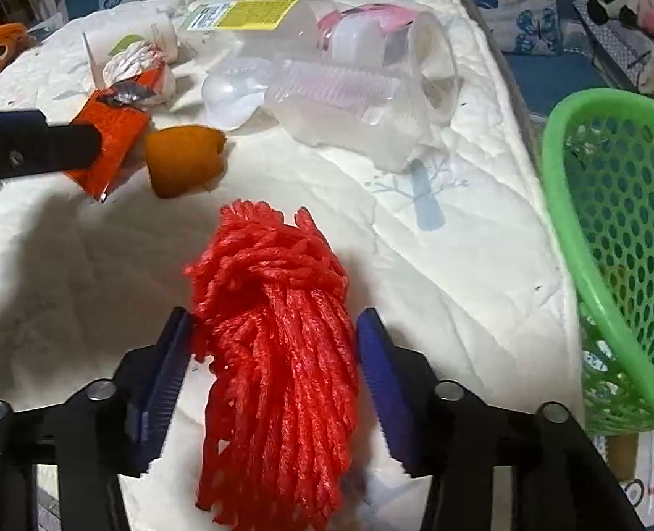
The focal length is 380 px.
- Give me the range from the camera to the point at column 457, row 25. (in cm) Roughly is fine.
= 31
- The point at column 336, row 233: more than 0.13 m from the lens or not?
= Yes
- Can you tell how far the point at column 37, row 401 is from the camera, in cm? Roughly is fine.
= 13
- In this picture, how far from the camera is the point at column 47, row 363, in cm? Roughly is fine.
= 14
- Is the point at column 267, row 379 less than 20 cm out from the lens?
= Yes
